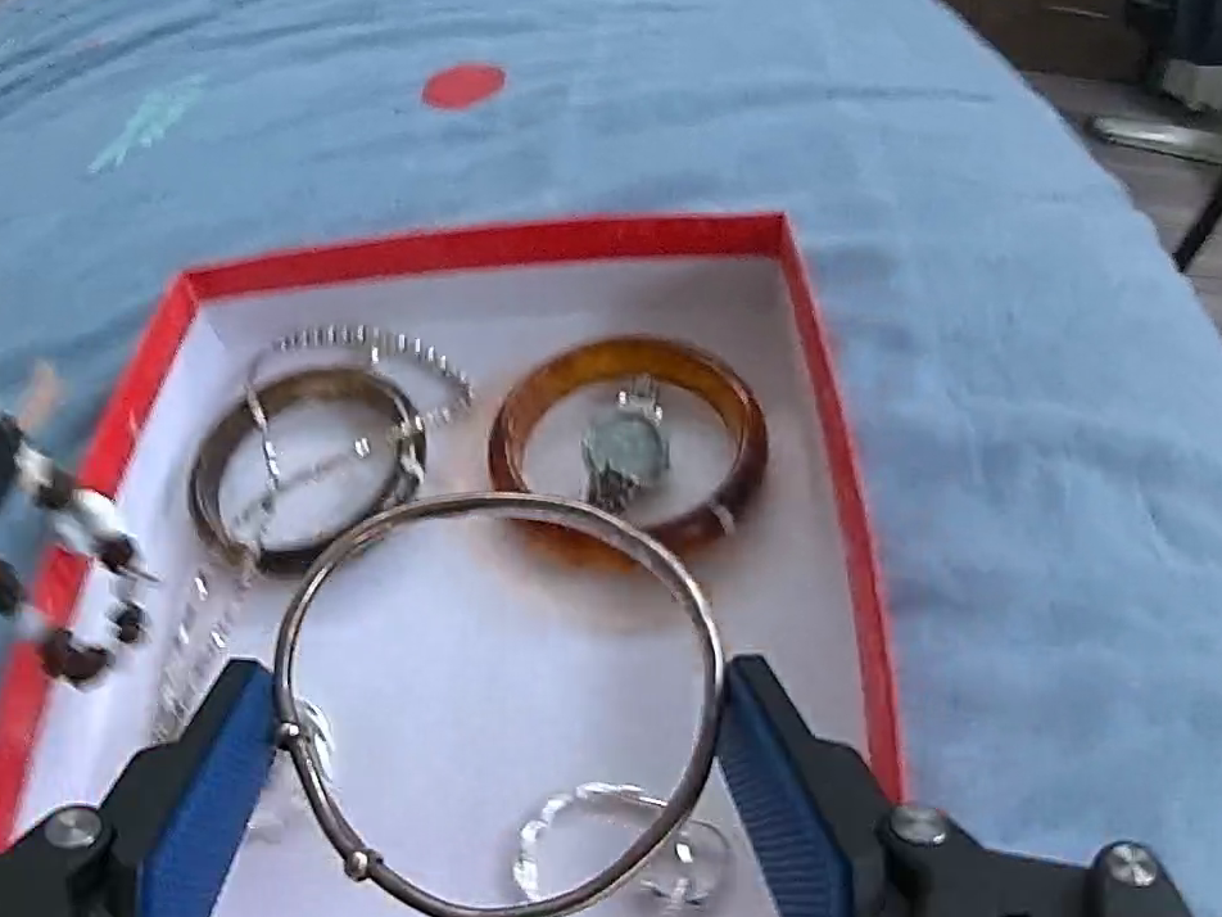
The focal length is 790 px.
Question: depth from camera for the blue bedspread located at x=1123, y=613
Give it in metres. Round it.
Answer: 0.16 metres

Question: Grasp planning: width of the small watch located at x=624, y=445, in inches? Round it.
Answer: 1 inch

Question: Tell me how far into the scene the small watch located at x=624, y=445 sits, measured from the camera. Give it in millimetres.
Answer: 215 millimetres

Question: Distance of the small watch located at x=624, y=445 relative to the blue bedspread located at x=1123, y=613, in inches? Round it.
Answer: 6 inches

